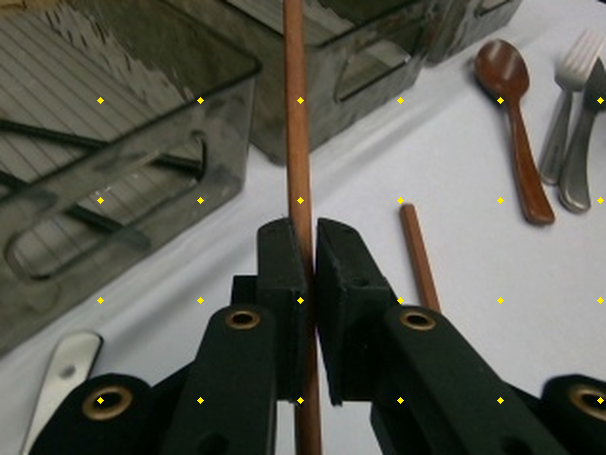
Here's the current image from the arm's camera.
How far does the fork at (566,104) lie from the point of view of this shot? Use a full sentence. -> The fork at (566,104) is at a depth of 33.6 cm.
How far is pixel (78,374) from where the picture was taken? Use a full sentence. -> The z-distance from the camera to pixel (78,374) is 15.7 cm.
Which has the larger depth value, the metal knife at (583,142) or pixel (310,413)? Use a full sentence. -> Out of the metal knife at (583,142) and pixel (310,413), the one further from the camera is the metal knife at (583,142).
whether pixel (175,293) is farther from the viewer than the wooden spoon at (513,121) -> nope
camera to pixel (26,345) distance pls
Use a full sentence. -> The range from the camera to pixel (26,345) is 15.9 cm.
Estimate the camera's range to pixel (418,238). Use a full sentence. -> The camera depth at pixel (418,238) is 22.6 cm.
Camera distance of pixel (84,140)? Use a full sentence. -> The distance from the camera to pixel (84,140) is 22.0 cm.
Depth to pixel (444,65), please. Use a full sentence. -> Pixel (444,65) sits 34.5 cm from the camera.
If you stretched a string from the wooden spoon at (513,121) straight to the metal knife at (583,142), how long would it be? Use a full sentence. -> The distance from the wooden spoon at (513,121) to the metal knife at (583,142) is 5.3 cm.
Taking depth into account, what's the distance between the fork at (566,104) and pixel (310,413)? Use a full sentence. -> The actual distance between the fork at (566,104) and pixel (310,413) is close to 34.5 cm.
